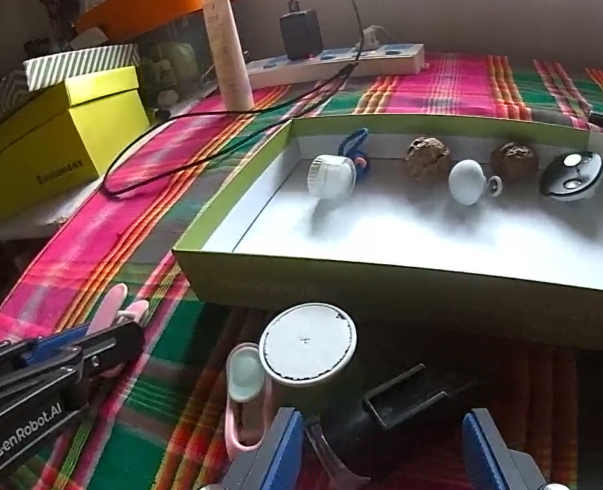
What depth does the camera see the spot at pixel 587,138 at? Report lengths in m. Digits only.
0.19
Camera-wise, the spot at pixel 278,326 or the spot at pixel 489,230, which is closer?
spot at pixel 278,326
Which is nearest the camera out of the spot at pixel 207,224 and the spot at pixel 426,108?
spot at pixel 207,224
